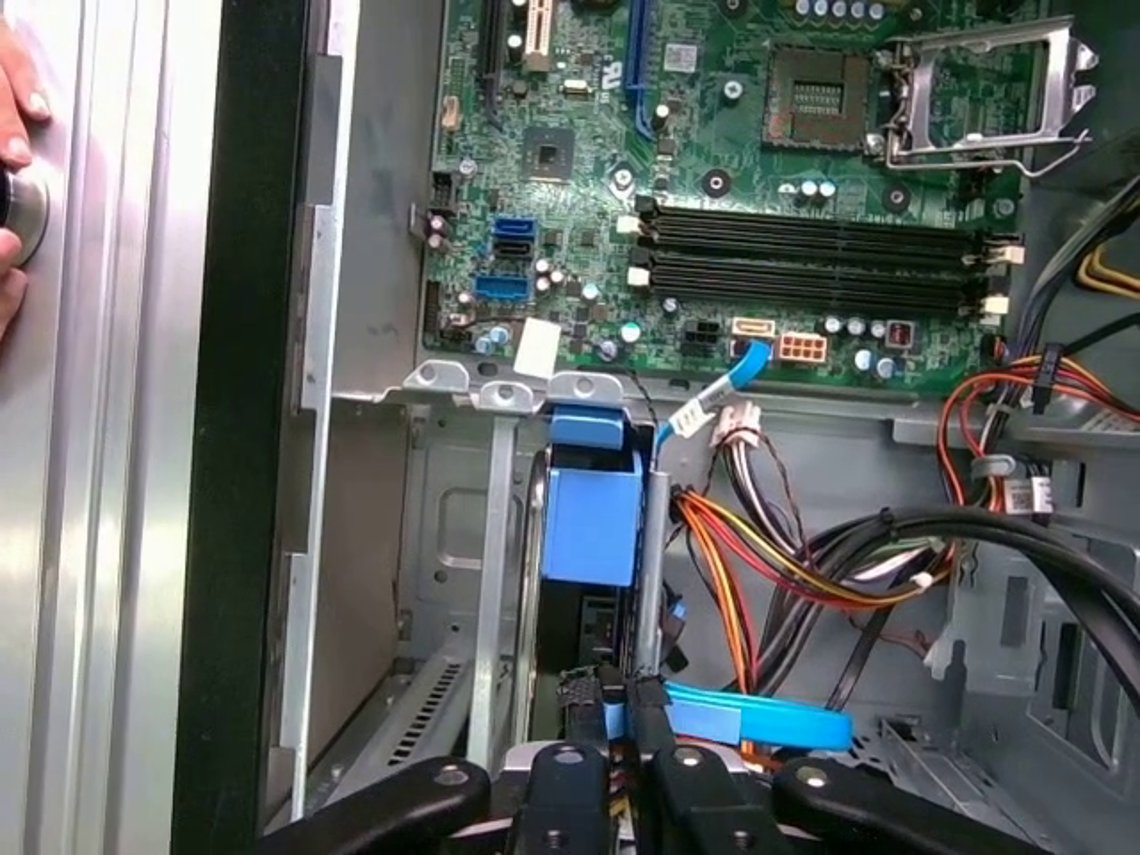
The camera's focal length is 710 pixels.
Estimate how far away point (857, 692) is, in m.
0.316
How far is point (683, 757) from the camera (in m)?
0.110
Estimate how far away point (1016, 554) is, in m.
0.256
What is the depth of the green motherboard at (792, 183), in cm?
29.9
